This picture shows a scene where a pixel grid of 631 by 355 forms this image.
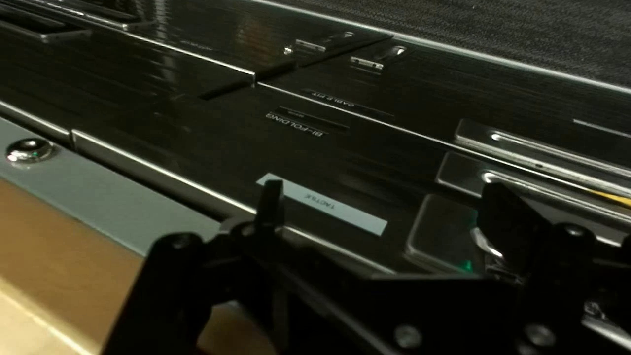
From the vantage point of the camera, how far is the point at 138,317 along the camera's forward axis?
0.257 ft

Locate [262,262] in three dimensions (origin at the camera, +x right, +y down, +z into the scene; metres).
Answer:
(-0.015, 0.023, 0.098)

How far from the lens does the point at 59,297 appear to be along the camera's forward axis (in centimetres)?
12.8

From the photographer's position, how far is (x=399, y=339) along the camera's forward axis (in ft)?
0.221

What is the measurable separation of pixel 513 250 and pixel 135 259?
14.9 centimetres

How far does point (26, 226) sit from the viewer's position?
154 mm

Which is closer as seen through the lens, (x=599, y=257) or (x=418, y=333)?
(x=418, y=333)

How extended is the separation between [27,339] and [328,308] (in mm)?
119

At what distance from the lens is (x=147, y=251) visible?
6.10 inches

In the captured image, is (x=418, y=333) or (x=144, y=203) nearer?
(x=418, y=333)

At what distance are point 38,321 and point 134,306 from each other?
0.070m

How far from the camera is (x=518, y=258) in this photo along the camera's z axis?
0.132m

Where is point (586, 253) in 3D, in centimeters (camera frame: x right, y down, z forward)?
(7.6, 2.1, 10.2)

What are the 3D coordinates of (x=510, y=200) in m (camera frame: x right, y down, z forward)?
(0.075, 0.008, 0.140)

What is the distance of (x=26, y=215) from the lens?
0.159 m

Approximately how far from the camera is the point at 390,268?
0.169 m

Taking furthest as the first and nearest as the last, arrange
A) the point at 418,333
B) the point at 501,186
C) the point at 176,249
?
the point at 501,186 > the point at 176,249 > the point at 418,333

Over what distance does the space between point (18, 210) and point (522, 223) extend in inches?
8.21

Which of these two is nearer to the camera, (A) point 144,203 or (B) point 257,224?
(B) point 257,224

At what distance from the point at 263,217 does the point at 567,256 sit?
0.296 ft

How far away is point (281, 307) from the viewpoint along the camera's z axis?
3.82 inches

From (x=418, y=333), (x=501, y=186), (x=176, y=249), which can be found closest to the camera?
(x=418, y=333)
